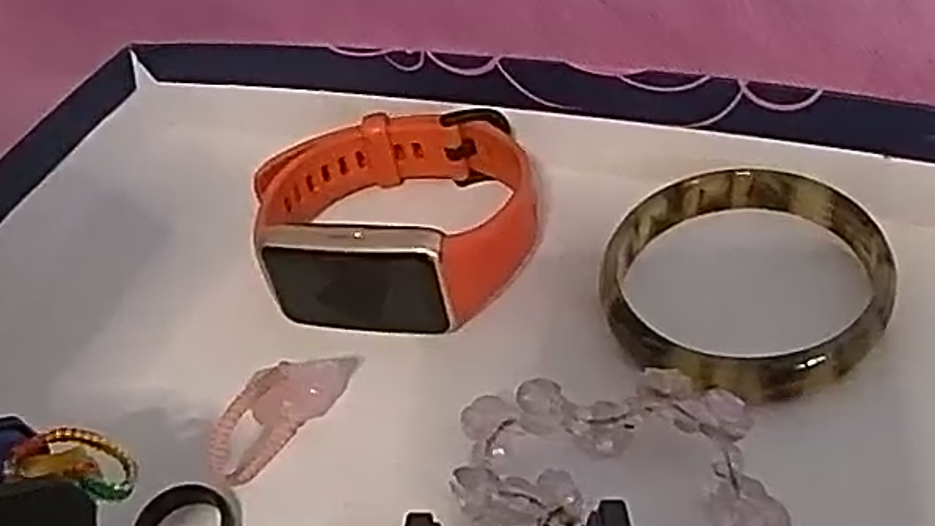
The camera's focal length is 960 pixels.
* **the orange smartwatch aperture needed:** 0.061m
